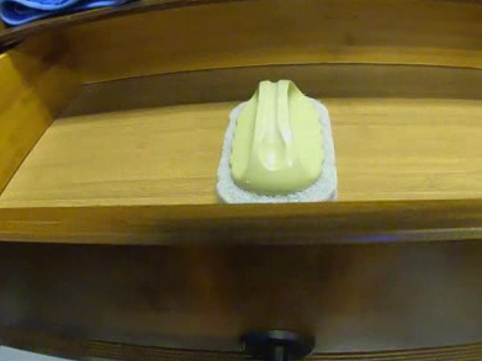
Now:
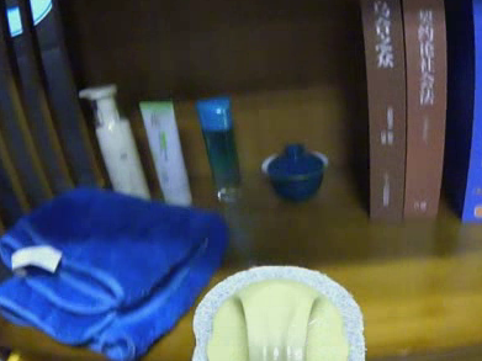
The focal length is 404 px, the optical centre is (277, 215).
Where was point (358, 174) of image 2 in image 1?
out of view
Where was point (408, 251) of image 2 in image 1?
out of view
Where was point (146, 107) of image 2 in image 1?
out of view
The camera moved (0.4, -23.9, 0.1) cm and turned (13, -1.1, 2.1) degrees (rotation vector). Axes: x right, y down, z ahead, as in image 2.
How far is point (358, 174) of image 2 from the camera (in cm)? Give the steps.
Same point in image 1: out of view, so can't triangulate
Depth by eye ~ 51.7 cm
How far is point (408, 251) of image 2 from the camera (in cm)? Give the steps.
Same point in image 1: out of view, so can't triangulate
Depth by eye ~ 36.6 cm
